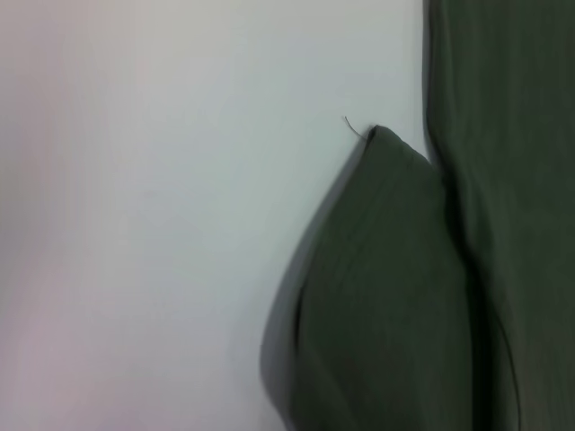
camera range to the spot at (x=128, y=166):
17.5 centimeters
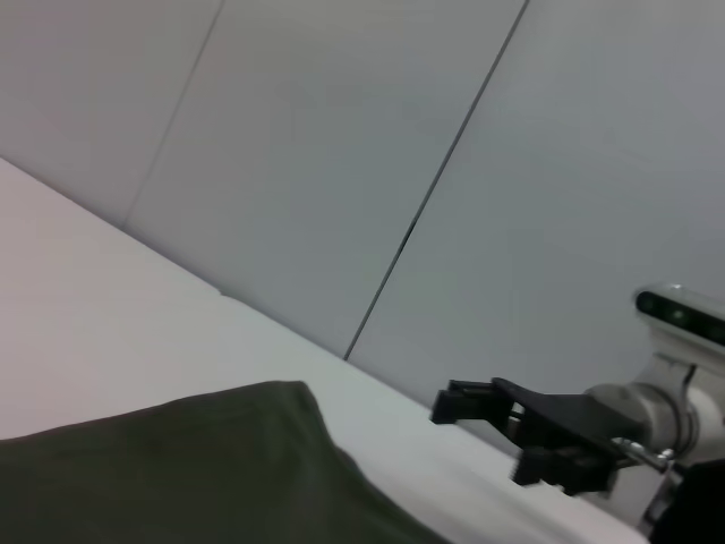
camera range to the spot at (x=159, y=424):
46.7 centimeters
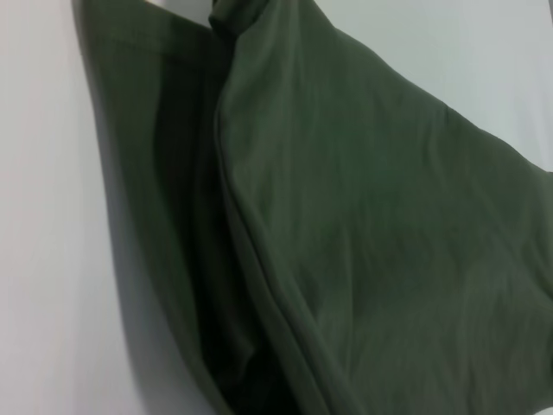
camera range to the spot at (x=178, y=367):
18.8 centimeters
